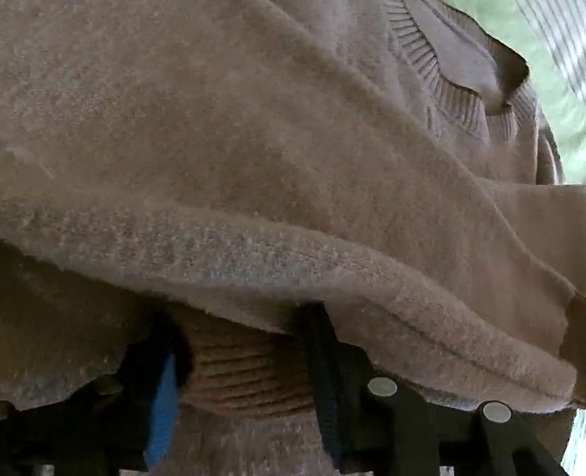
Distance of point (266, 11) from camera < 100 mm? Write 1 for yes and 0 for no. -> 0
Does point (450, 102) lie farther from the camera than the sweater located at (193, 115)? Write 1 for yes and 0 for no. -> 1
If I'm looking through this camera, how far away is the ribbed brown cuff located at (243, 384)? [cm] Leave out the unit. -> 11.0
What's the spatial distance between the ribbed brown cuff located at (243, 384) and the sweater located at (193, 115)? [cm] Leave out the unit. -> 8.2
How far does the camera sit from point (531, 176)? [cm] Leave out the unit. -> 27.8
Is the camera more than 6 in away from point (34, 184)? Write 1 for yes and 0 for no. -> 0
